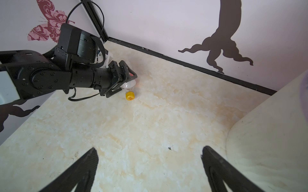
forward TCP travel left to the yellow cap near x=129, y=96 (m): 0.274
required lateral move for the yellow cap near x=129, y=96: left
